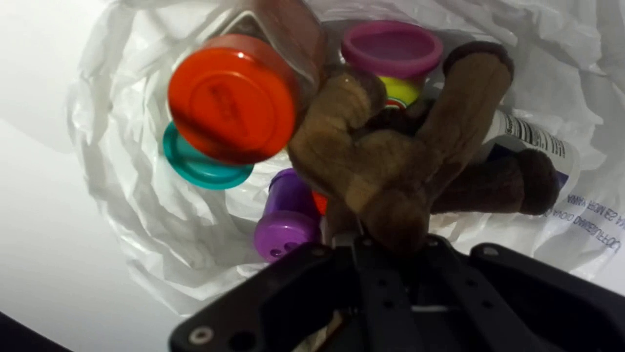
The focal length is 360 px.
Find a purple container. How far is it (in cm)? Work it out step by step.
Location: (287, 228)
Opposite edges: (256, 226), (313, 199)
Size in pixels = sqrt((313 - 256)^2 + (226 - 199)^2) = 63 px
Actual size ≈ 4.2 cm
Distance = focal length * actual size / size in pixels = 360 * 4.2 / 63 = 24.0 cm
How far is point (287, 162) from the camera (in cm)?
26.0
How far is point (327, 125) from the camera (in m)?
0.140
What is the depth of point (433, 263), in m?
0.112
